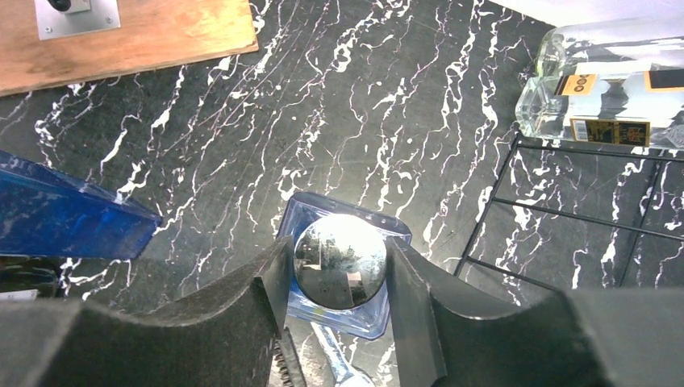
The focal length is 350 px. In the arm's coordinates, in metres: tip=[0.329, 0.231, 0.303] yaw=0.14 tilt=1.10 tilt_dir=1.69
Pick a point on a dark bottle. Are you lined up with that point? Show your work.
Dark bottle: at (29, 274)
Spot straight below the gripper: (324, 238)
Error right in the image ≈ -0.314 m
Error up in the image ≈ -0.010 m
Image right, in the arm's axes = (cos(yaw), sin(yaw)) = (cos(0.14), sin(0.14)) = (0.990, 0.140)
Image up, in the arm's axes = (-sin(yaw), cos(yaw)) = (-0.140, 0.990)
Move = error right * image right + error up * image up = -0.314 * (0.990, 0.140) + (-0.010) * (-0.140, 0.990) = (-0.309, -0.054) m
New position = tip + move = (0.329, 0.231) + (-0.309, -0.054) = (0.020, 0.177) m
Distance to move = sqrt((-0.309)^2 + (-0.054)^2) = 0.314 m
Lined up (within 0.02 m)? 0.314 >= 0.02, so no
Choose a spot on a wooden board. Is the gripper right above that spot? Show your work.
Wooden board: at (174, 32)
Spot straight below the gripper: (324, 238)
Error right in the image ≈ -0.200 m
Error up in the image ≈ 0.303 m
Image right, in the arm's axes = (cos(yaw), sin(yaw)) = (cos(0.14), sin(0.14)) = (0.990, 0.140)
Image up, in the arm's axes = (-sin(yaw), cos(yaw)) = (-0.140, 0.990)
Move = error right * image right + error up * image up = -0.200 * (0.990, 0.140) + 0.303 * (-0.140, 0.990) = (-0.240, 0.272) m
New position = tip + move = (0.329, 0.231) + (-0.240, 0.272) = (0.089, 0.503) m
Distance to move = sqrt((-0.240)^2 + 0.272^2) = 0.363 m
Lined up (within 0.02 m)? 0.363 >= 0.02, so no
